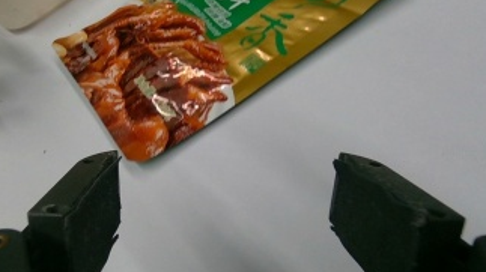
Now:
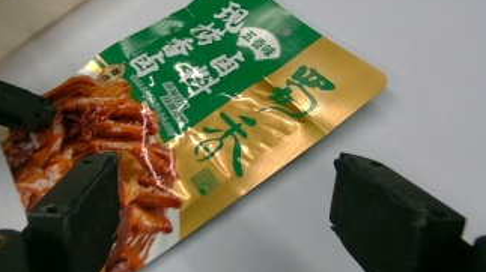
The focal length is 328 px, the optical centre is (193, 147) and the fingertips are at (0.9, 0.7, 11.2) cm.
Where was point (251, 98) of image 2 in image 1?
[287, 0]
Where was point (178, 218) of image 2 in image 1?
[231, 90]
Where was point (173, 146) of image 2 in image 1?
[220, 42]
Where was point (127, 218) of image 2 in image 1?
[184, 95]
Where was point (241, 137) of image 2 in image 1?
[281, 28]
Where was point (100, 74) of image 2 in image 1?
out of view
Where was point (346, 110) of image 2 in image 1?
out of view
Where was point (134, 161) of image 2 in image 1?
[187, 53]
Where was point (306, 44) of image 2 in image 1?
out of view
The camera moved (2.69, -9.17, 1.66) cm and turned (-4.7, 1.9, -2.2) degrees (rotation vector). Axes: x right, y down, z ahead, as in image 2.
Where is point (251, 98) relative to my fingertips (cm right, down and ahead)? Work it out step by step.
Same point in image 1: (287, 0)
Lens distortion: small
Without the rotation = (287, 0) rotated by (4.7, -1.9, 2.2) degrees = (285, -28)
Parallax in y = -28 - 98 = -126 px
Pixels from centre = -28 - 147 = -175 px
Depth = (focal length * move down - pixels from centre * move ahead) / parallax = (328 * (-9.17) - (-175) * 1.66) / (-126) = (-3007.76 - (-290.5)) / (-126) = -2717.26 / (-126) = 21.6 cm
Right of the camera = (x - centre x) * depth / focal length = (251 - 193) * 21.6 / 328 = 3.8 cm
Down from the camera = (y - centre y) * depth / focal length = (98 - 147) * 21.6 / 328 = -3.2 cm
Offset = (right, down, depth) - fingertips = (3.8, -3.2, 21.6) - (0.9, 0.7, 11.2) = (2.9, -3.9, 10.4) cm
Would the fingertips close on that exact spot? no
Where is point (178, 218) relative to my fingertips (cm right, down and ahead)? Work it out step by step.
Same point in image 1: (231, 90)
Lens distortion: small
Without the rotation = (231, 90) rotated by (4.7, -1.9, 2.2) degrees = (223, 63)
Parallax in y = 63 - 218 = -155 px
Pixels from centre = 63 - 147 = -84 px
Depth = (focal length * move down - pixels from centre * move ahead) / parallax = (328 * (-9.17) - (-84) * 1.66) / (-155) = (-3007.76 - (-139.44)) / (-155) = -2868.32 / (-155) = 18.5 cm
Right of the camera = (x - centre x) * depth / focal length = (178 - 193) * 18.5 / 328 = -0.8 cm
Down from the camera = (y - centre y) * depth / focal length = (218 - 147) * 18.5 / 328 = 4.0 cm
Offset = (right, down, depth) - fingertips = (-0.8, 4.0, 18.5) - (0.9, 0.7, 11.2) = (-1.7, 3.3, 7.3) cm
Would the fingertips close on that exact spot? no
